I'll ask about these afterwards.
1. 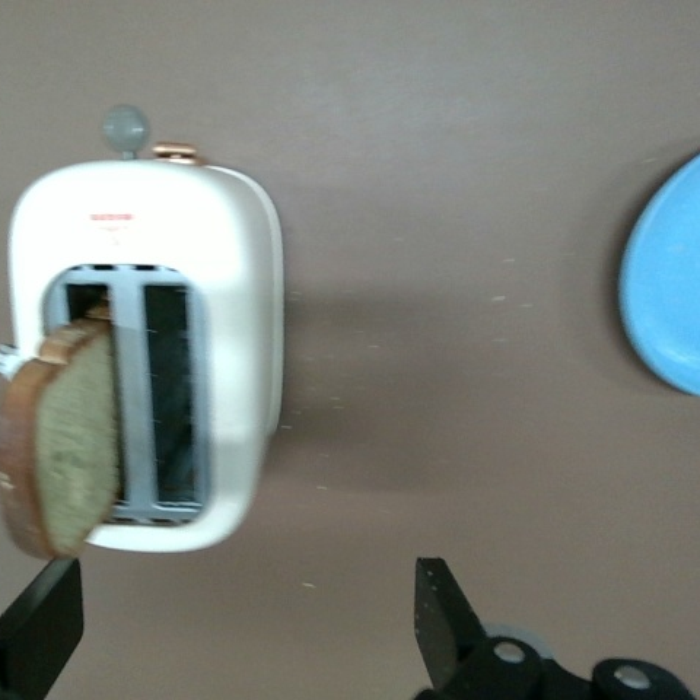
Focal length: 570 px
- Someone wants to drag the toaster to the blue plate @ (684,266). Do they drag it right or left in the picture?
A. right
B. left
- A
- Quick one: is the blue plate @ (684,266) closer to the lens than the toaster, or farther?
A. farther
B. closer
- A
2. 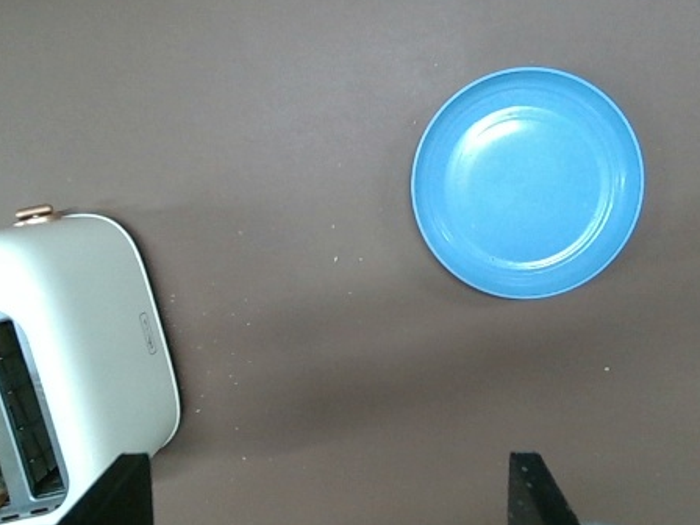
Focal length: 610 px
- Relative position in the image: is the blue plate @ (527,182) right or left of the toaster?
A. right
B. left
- A
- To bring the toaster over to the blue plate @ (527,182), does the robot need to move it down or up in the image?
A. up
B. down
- A
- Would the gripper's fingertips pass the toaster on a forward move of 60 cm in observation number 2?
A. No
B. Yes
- B
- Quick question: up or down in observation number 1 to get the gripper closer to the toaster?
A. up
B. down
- A
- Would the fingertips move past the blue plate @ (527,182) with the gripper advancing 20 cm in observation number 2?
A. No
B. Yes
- A
